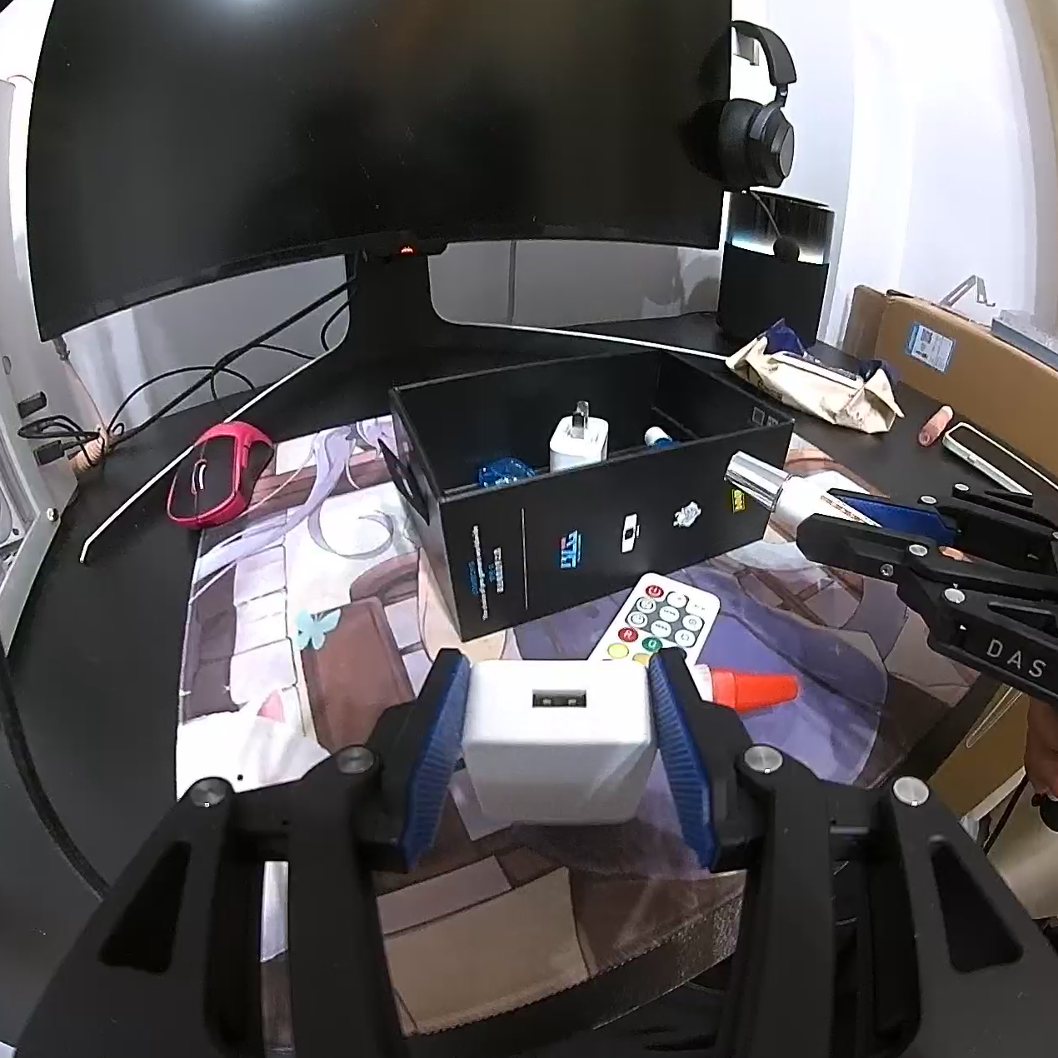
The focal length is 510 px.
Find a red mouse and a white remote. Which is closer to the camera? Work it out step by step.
Red mouse: at (222, 466), depth ~ 27.1 cm
White remote: at (667, 612), depth ~ 21.8 cm
Compare the depths: 21.8 < 27.1
Answer: white remote
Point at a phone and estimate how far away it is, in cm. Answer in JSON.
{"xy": [981, 458], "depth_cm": 37.2}
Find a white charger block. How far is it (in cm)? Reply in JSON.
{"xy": [561, 736], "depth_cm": 10.4}
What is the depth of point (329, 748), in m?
0.167
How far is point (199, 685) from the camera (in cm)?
18.1
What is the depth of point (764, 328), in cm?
55.1
